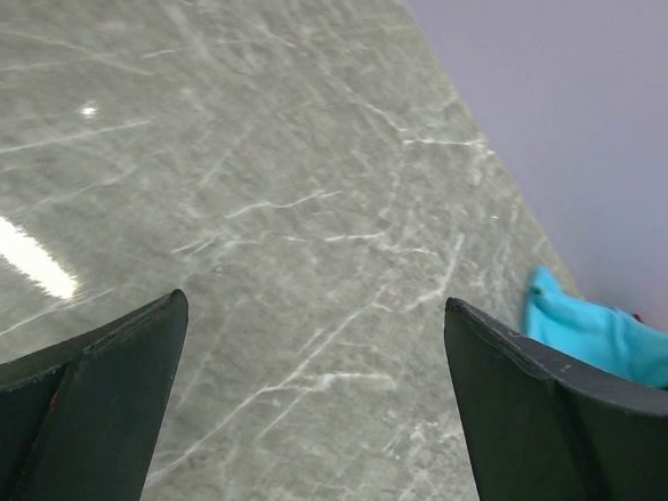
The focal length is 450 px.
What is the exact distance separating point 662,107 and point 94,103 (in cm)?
59.7

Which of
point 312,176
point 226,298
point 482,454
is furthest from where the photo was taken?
point 312,176

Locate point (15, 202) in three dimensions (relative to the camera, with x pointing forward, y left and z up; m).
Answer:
(0.277, 0.200, 0.030)

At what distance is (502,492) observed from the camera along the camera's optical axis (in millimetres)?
98

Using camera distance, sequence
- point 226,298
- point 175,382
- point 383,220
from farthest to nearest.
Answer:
point 383,220 > point 226,298 > point 175,382

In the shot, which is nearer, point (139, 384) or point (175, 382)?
point (139, 384)

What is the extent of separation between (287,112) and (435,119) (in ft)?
0.779

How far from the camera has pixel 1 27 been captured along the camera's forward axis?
0.945 ft

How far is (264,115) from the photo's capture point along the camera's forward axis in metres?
0.410

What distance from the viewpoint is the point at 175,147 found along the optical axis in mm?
350

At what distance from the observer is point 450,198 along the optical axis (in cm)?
57.4

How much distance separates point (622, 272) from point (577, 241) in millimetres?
88

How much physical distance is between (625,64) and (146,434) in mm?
606

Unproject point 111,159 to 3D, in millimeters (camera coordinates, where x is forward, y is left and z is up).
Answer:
(318, 160, 66)

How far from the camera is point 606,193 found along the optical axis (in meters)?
0.629

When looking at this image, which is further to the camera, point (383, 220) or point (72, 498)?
point (383, 220)

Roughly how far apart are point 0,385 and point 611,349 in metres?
0.750

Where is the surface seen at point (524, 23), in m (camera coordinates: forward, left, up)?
(0.528, -0.227, 0.270)

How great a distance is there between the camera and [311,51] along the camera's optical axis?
1.508 feet

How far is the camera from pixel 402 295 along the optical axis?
489mm

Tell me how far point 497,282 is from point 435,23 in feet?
1.158

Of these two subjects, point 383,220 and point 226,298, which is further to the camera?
point 383,220

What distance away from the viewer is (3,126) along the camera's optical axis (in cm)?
28.0
